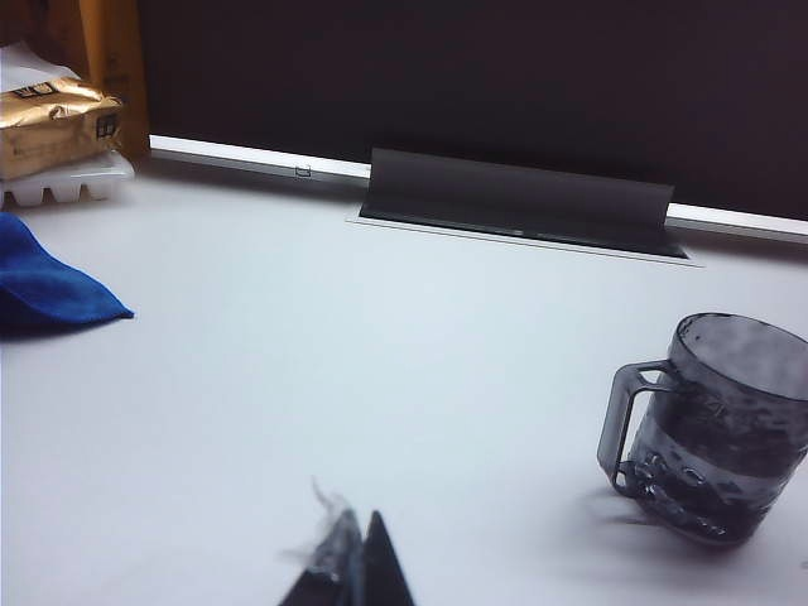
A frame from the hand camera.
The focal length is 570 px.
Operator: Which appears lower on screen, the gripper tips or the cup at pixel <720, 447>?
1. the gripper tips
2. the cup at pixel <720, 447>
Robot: 1
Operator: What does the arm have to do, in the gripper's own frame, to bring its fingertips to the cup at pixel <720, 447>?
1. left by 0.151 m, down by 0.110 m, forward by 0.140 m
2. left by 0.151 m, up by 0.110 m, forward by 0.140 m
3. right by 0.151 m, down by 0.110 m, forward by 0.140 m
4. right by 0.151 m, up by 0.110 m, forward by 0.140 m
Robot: 3
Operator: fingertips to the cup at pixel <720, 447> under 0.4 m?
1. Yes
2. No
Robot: 1
